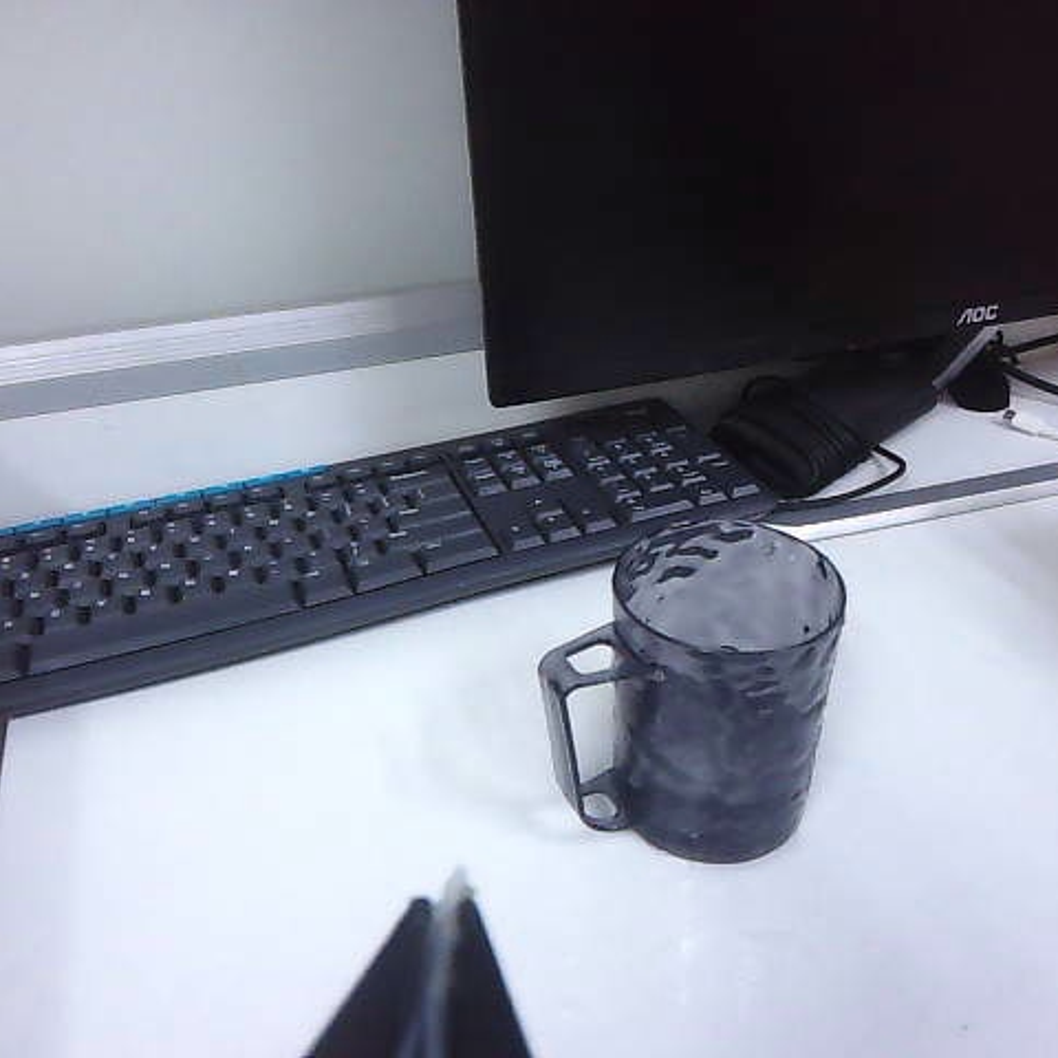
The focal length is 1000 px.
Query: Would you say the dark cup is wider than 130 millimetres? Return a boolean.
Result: False
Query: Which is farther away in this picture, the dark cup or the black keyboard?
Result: The black keyboard.
